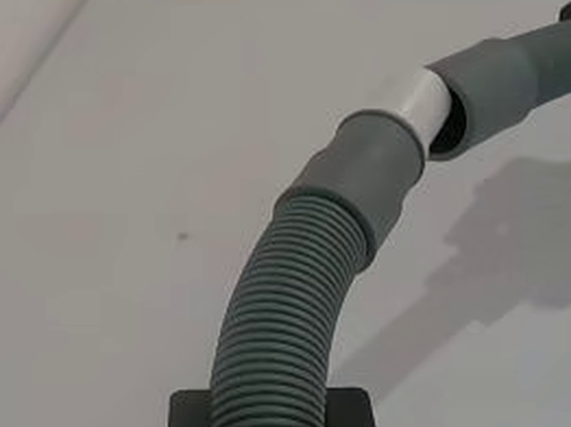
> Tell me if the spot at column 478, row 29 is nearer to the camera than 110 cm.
Yep
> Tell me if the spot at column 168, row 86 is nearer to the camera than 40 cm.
Nope
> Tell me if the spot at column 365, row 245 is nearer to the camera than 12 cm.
Nope
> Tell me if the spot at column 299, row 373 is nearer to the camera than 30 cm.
Yep
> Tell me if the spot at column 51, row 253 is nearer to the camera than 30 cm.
Nope
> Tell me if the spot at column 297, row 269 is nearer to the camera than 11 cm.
Nope
